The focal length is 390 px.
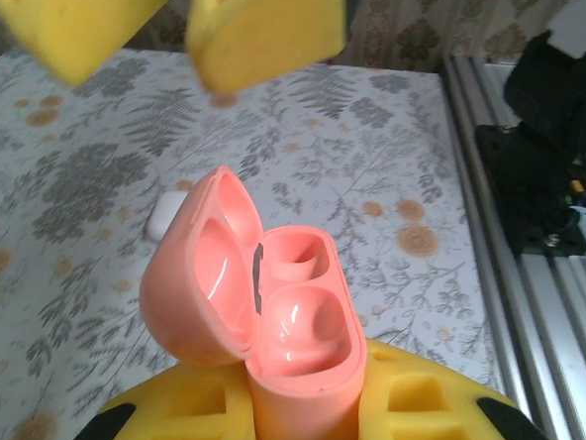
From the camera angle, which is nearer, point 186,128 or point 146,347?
point 146,347

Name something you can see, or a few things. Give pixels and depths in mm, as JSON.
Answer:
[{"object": "open pink case", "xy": [295, 325], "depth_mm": 75}]

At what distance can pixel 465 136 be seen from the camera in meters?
0.483

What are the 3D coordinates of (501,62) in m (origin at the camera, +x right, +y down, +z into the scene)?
(0.338, -0.254, 0.613)

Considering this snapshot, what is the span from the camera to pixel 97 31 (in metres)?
0.096

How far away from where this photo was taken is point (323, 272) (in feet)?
0.293

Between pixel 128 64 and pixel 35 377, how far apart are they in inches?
19.44

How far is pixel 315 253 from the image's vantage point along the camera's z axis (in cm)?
10.4

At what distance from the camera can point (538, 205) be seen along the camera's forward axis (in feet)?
1.254

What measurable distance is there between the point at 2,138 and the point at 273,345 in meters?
0.558

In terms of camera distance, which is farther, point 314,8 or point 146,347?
point 146,347

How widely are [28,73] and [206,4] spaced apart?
673 mm

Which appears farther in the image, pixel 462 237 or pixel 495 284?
pixel 462 237

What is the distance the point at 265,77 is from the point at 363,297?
26.8 centimetres

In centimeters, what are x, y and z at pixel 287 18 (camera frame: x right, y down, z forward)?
(-0.1, -4.1, 7.7)

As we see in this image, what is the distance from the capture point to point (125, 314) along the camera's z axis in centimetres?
31.7

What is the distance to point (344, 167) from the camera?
1.450 ft

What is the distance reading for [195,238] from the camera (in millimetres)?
61
